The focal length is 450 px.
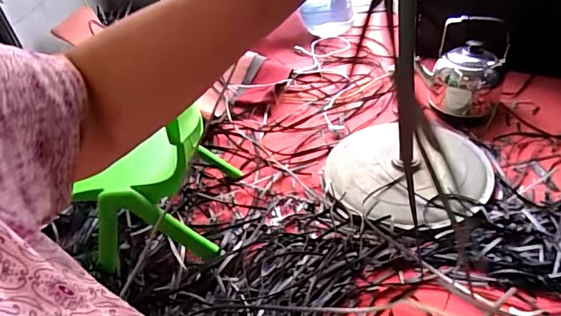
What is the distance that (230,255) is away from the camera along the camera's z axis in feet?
3.347

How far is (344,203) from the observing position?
115.3 centimetres

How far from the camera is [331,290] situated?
98.3cm

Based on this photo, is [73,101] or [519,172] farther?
[519,172]

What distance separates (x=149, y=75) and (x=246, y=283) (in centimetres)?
72.3

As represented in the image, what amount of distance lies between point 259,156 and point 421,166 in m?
0.482

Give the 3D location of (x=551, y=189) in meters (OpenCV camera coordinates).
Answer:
(0.689, 0.079, 1.149)

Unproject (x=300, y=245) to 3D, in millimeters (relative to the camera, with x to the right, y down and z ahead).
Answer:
(48, 210, 1081)

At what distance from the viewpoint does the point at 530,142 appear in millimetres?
1302

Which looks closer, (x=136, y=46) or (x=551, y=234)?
(x=136, y=46)

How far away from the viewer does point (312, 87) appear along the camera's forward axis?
168.8 cm

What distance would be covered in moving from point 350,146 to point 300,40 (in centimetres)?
86.3

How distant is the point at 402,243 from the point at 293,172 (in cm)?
40.8

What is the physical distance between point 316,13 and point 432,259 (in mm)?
1457

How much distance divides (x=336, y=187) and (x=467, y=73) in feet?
1.767

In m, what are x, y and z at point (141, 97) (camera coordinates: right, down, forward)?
(-0.118, -0.051, 0.384)

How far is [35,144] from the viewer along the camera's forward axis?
0.288 m

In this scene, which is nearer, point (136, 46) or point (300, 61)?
point (136, 46)

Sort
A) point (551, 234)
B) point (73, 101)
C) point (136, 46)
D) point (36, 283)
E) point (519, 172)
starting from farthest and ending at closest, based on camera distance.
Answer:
point (519, 172)
point (551, 234)
point (136, 46)
point (73, 101)
point (36, 283)

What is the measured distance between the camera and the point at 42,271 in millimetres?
218

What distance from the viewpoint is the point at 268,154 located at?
4.559 feet

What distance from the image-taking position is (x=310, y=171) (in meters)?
1.321

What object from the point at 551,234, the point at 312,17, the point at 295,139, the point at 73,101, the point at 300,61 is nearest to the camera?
the point at 73,101
